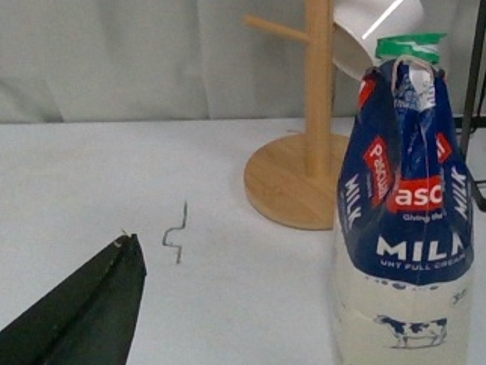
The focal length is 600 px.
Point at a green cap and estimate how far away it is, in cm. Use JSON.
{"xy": [420, 46], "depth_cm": 27.9}
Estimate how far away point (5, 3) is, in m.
0.509
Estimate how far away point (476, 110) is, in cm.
60.0
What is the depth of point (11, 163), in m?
0.544
